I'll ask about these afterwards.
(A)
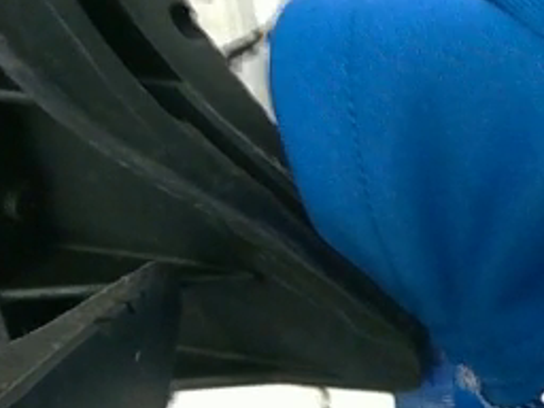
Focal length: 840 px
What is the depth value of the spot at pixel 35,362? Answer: 10.3 centimetres
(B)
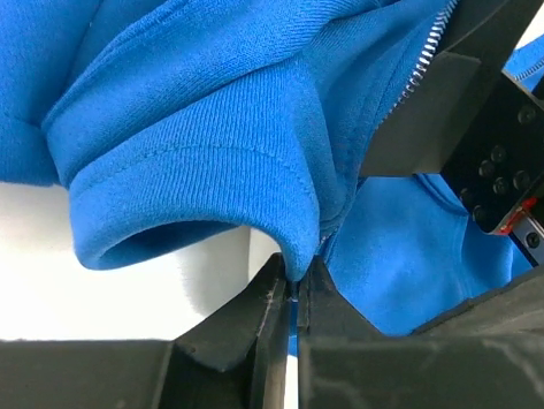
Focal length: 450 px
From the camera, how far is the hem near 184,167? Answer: 10.5 centimetres
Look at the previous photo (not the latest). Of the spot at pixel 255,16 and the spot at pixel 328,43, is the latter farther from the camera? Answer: no
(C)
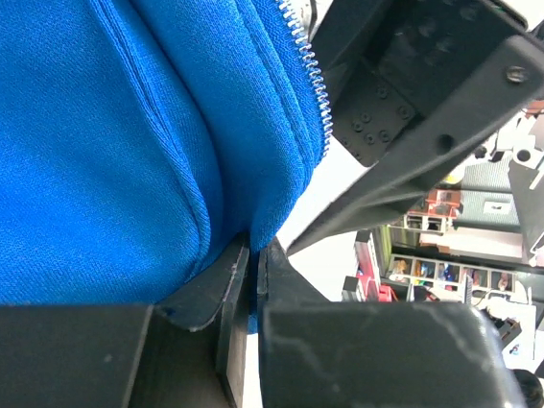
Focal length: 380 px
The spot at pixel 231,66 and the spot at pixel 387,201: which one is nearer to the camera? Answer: the spot at pixel 231,66
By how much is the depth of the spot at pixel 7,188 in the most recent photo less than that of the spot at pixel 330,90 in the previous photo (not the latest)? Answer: 3.2 centimetres
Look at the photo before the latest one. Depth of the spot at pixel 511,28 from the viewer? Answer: 13.0 centimetres
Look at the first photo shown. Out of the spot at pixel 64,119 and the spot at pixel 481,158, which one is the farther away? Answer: the spot at pixel 64,119
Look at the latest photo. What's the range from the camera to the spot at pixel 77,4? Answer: 9.7 centimetres
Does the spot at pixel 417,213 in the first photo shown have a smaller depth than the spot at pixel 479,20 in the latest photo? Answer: yes
